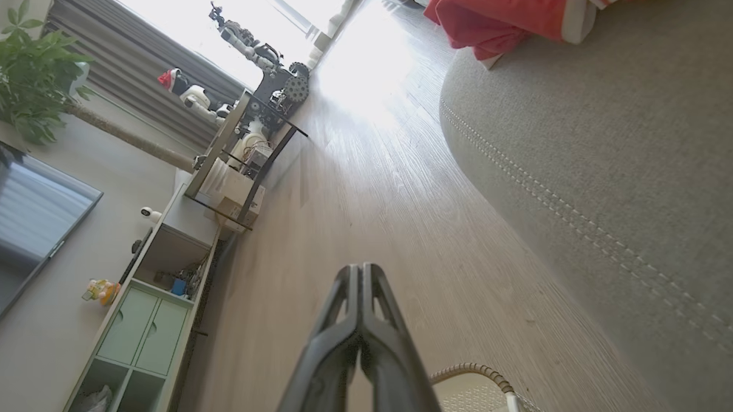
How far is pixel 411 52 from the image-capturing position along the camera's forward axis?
1612 millimetres

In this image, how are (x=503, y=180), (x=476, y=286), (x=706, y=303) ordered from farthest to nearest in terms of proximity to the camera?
(x=476, y=286), (x=503, y=180), (x=706, y=303)

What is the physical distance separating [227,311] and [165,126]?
102.11 inches

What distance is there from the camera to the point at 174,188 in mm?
3073

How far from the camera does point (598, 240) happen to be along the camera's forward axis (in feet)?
0.668

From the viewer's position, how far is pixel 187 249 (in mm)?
2294

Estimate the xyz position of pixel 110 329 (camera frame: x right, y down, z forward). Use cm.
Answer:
(-110.3, 53.4, 152.8)

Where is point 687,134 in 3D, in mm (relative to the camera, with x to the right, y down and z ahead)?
(147, -33, 170)

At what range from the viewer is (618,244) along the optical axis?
19.2 cm

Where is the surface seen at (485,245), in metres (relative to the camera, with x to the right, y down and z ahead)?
(0.231, 0.078, 0.720)

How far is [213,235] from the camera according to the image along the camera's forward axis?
7.914ft

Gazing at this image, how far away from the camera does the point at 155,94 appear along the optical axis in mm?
3591

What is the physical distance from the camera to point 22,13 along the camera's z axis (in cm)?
318.3

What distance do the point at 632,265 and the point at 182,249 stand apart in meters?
2.473

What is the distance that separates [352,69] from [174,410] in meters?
2.194

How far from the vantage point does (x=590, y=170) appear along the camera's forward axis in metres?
0.211

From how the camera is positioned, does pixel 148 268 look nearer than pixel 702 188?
No

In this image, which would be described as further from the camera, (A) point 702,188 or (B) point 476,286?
(B) point 476,286

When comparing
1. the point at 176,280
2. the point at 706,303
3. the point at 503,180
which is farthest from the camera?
the point at 176,280

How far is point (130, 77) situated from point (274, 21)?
1502mm

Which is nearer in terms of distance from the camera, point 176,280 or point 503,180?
point 503,180

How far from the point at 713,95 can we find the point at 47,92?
3.909 m

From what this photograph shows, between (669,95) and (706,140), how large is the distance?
1.26 inches
